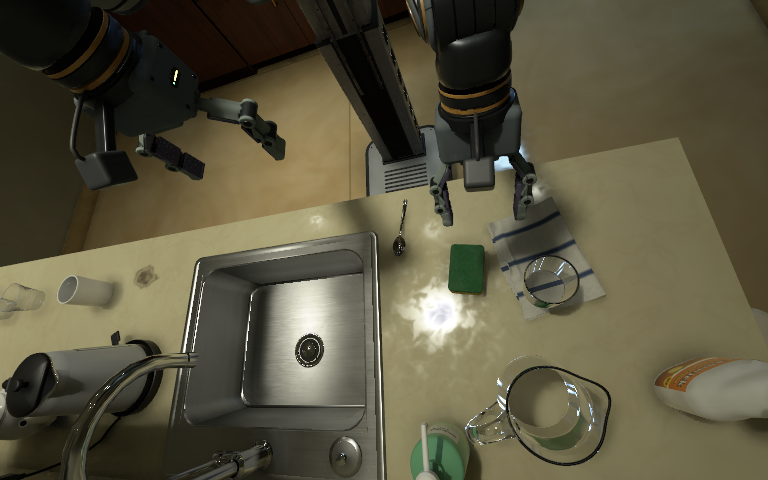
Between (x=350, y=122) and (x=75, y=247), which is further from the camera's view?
(x=75, y=247)

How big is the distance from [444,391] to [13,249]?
122.29 inches

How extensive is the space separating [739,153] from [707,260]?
1325 millimetres

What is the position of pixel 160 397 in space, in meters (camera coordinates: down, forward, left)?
(0.388, 0.782, 0.551)

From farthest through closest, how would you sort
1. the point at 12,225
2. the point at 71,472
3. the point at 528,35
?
the point at 12,225 > the point at 528,35 > the point at 71,472

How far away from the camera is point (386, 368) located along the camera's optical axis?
0.635 m

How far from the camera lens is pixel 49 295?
1044mm

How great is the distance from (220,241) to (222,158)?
177.0 cm

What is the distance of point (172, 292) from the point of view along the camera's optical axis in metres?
0.878

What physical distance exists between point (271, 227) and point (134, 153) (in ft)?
9.038

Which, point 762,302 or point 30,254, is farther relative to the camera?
point 30,254

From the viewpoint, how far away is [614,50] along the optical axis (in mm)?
1659

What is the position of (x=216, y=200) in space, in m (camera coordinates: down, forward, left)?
(-0.279, 2.245, 1.185)

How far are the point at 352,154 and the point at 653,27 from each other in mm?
1716

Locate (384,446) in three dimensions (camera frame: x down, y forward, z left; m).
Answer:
(0.384, 0.589, -0.001)

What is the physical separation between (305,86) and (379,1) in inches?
29.08

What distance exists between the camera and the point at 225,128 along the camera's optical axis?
2461mm

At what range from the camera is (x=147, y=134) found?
31.4cm

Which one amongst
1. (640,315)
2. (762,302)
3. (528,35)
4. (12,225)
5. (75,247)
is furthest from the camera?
(75,247)

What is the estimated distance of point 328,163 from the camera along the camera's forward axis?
2028 millimetres

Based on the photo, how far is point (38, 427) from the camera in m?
0.816

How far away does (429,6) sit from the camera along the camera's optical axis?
0.223 meters

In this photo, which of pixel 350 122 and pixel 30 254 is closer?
pixel 350 122
